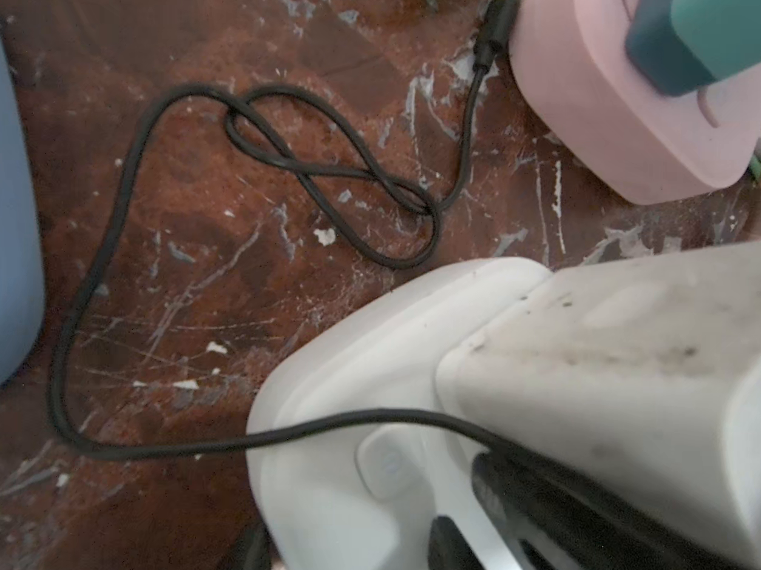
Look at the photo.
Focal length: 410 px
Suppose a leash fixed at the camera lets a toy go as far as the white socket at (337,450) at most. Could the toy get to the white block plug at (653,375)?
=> yes
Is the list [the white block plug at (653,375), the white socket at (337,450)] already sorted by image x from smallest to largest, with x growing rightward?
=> no
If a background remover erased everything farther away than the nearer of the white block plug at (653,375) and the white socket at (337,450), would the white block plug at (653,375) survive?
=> yes
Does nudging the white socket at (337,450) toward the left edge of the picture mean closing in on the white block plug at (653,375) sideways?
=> no
